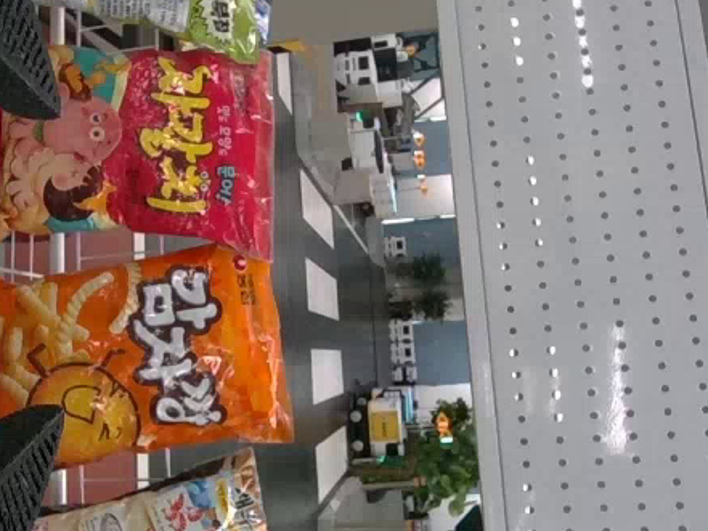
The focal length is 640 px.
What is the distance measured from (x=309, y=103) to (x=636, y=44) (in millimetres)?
6133

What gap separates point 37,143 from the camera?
1.417 ft

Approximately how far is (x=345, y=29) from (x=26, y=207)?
7.211 ft

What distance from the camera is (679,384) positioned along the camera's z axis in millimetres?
459

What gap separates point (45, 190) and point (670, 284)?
1.481 ft

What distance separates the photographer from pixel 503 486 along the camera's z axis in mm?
463

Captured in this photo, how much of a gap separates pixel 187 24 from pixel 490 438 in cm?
38.9

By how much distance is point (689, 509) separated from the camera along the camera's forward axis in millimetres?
446

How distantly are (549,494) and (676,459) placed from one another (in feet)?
0.290

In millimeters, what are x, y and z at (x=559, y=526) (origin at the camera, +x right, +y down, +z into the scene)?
(143, 184, 456)

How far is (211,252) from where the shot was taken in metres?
0.482

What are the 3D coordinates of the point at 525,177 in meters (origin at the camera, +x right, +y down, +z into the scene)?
(0.129, -0.067, 0.489)

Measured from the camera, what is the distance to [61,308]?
1.411ft

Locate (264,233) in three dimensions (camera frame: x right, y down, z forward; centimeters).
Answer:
(-7.3, -2.6, 50.6)

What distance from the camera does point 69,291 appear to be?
0.437 m

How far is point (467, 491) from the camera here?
694.3cm

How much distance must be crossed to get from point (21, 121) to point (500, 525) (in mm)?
447

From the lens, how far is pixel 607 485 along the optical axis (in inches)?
17.89
